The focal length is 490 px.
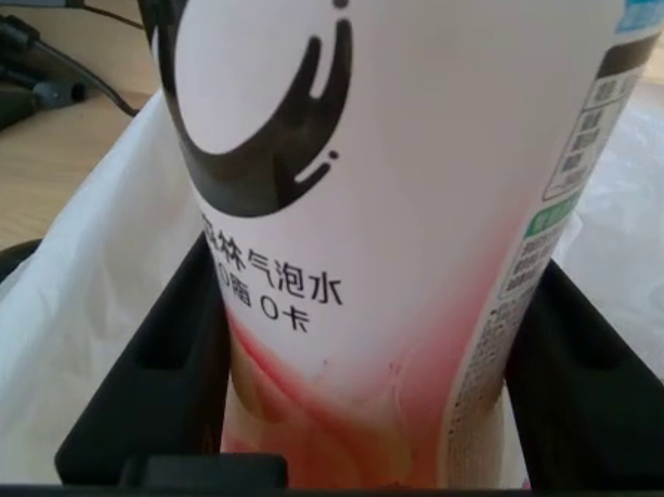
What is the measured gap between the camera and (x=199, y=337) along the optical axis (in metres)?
0.084

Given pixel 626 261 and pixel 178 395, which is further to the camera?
pixel 626 261

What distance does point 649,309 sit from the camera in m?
0.187

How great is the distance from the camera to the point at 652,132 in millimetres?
199

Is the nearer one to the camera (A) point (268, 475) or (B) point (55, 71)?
(A) point (268, 475)

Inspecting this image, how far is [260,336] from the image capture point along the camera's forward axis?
3.02 inches

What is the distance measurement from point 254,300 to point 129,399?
2.4 centimetres

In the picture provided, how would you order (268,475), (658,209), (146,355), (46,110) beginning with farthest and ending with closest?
1. (46,110)
2. (658,209)
3. (146,355)
4. (268,475)

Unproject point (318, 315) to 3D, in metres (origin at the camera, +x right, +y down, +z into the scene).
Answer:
(-0.002, 0.010, 0.070)

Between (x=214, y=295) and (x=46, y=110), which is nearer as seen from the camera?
(x=214, y=295)

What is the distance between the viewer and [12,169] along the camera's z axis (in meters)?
0.326

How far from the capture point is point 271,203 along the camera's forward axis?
0.061 m

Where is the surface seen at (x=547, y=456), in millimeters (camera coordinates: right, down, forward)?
(37, 35, 83)

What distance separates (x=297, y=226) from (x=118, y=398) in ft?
0.130

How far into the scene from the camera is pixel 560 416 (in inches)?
3.09

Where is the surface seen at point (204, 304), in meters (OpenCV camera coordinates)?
(-0.024, 0.011, 0.090)

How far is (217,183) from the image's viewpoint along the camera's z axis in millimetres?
62

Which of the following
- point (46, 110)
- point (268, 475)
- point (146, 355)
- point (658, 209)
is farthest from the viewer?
point (46, 110)

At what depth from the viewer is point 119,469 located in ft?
0.209

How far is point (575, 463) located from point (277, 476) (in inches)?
1.79

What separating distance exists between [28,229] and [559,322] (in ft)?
0.907

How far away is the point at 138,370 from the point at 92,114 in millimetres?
398

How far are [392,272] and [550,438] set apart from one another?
0.045m
